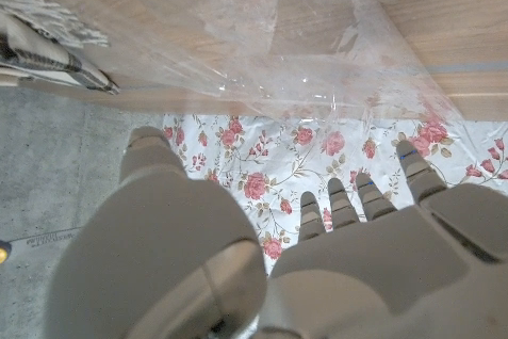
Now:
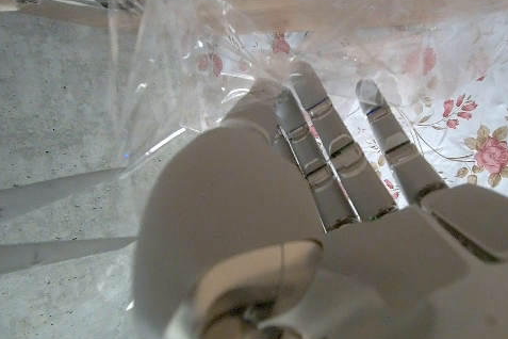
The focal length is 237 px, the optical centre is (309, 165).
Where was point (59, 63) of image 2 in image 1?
[29, 124]
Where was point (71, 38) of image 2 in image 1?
[49, 106]
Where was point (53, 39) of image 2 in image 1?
[31, 105]
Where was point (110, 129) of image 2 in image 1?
[61, 186]
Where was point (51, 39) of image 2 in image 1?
[29, 105]
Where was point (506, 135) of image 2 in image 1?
[390, 198]
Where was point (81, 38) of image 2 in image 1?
[58, 106]
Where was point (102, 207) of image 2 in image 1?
[28, 266]
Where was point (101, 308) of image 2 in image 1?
out of view
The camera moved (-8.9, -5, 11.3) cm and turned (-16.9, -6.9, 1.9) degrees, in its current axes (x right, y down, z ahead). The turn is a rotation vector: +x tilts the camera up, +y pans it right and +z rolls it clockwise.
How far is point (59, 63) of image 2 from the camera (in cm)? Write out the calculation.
Match in image 1: (29, 124)
Lens distortion: small, but non-square pixels can throw off triangulation
Estimated depth ~ 61.5 cm
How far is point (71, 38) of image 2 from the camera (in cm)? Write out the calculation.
Match in image 1: (49, 106)
Lens distortion: small, but non-square pixels can throw off triangulation
Estimated depth ~ 62.6 cm
